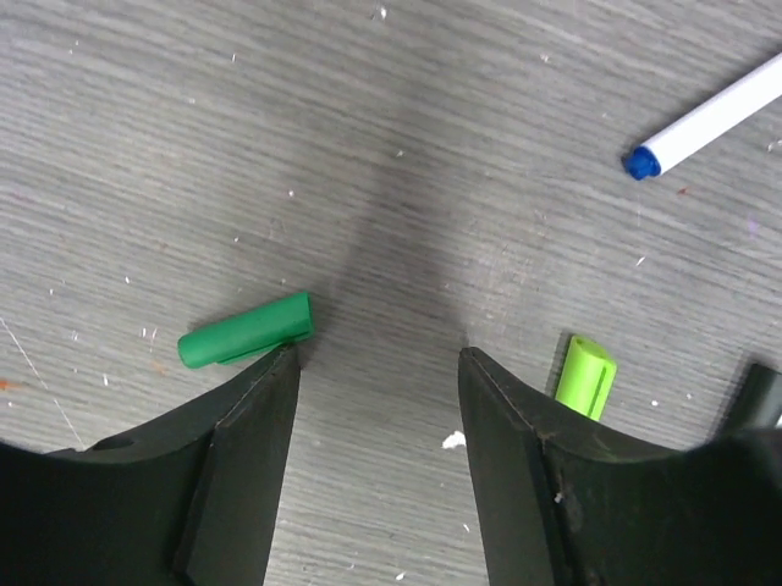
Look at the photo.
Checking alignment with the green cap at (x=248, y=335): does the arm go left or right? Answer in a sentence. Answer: Measured against the claw, the green cap at (x=248, y=335) lies left.
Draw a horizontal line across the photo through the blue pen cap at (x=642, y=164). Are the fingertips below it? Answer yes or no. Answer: Yes.
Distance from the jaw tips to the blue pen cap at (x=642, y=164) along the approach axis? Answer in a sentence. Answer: Looking down the gripper's axis, the fingertips are behind the blue pen cap at (x=642, y=164) by 0.030 m.
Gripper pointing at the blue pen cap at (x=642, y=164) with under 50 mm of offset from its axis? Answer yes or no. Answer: No.
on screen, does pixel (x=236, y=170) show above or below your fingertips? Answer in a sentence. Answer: Pixel (x=236, y=170) appears above the fingertips in the shot.
